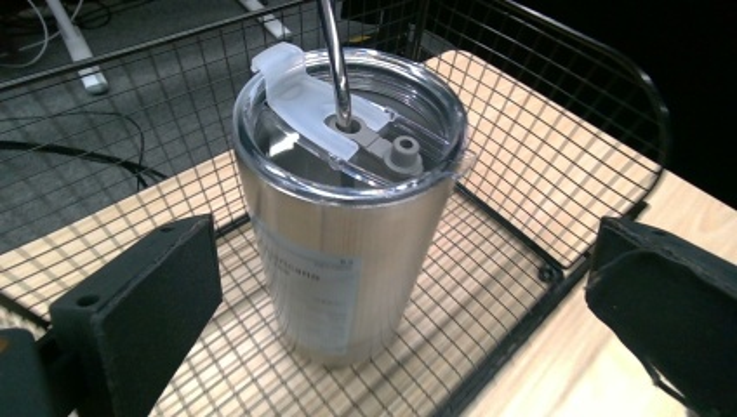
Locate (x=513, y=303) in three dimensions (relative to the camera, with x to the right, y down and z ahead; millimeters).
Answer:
(111, 72, 289)

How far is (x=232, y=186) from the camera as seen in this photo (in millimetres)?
334

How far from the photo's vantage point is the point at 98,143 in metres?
1.157

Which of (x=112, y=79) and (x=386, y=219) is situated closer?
(x=386, y=219)

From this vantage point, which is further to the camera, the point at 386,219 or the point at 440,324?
the point at 440,324

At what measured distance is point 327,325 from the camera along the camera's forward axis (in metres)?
0.187

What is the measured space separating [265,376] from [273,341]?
22 mm

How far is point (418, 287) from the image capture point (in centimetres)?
28.8

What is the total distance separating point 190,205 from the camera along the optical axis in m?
0.308

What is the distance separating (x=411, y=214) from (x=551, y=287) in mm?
221

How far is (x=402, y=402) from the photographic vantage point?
238 millimetres

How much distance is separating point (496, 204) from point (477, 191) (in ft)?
0.068

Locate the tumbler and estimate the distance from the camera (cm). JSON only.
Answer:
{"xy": [348, 235], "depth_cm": 12.9}

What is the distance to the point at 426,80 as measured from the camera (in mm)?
164

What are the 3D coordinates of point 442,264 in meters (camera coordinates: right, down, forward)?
(0.059, 0.045, 0.302)

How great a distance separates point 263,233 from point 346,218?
4.5cm

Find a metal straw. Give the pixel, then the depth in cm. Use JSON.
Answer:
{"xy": [336, 59], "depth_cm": 14.1}

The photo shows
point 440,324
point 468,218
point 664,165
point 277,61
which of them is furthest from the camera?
point 468,218

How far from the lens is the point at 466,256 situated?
0.310m
